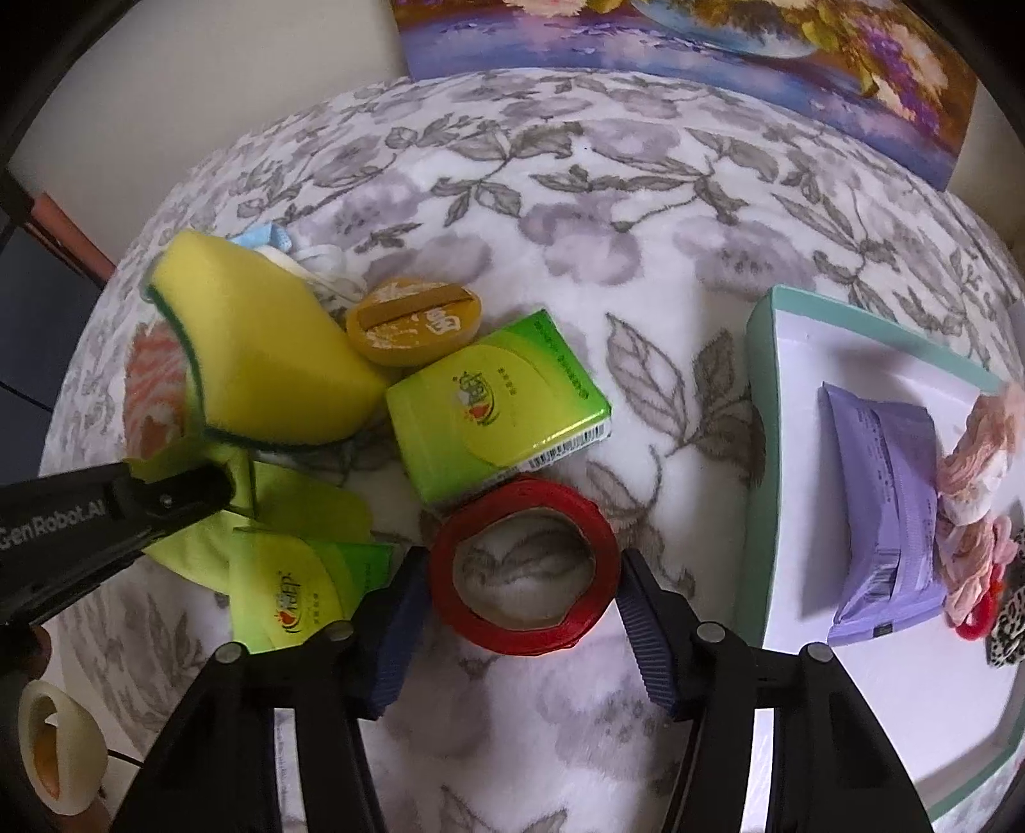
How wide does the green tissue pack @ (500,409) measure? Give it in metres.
0.062 metres.

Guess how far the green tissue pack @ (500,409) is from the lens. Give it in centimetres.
11.8 centimetres.

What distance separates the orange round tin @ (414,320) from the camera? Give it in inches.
5.2 inches.

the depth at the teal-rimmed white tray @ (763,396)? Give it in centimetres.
11.3 centimetres.

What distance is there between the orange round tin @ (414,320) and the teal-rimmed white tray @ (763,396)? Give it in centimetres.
12.4 centimetres.

